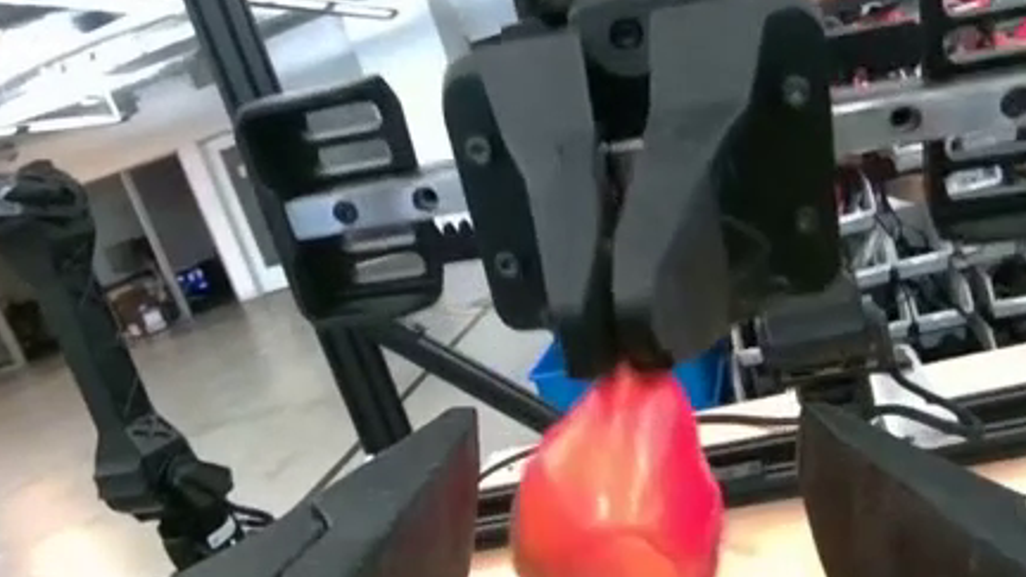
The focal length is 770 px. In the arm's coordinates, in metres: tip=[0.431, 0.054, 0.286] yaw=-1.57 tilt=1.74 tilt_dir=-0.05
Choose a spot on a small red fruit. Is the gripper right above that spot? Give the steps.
Small red fruit: at (616, 516)
Going straight down, the gripper lands at: (635, 435)
Offset right in the picture ≈ -0.004 m
Offset up in the picture ≈ -0.029 m
Picture right, in the arm's axes = (cos(yaw), sin(yaw)) = (cos(-1.57), sin(-1.57)) = (0.001, -1.000)
Picture up, in the arm's axes = (-sin(yaw), cos(yaw)) = (1.000, 0.001)
Move = offset right · picture right + offset up · picture up = -0.004 · (0.001, -1.000) + (-0.029) · (1.000, 0.001) = (-0.029, 0.004) m
New position = tip + move = (0.431, 0.054) + (-0.029, 0.004) = (0.402, 0.058) m
Distance to move = √((-0.029)² + 0.004²) = 0.029 m
Lined up (within 0.02 m)? 0.029 ≥ 0.02, so no
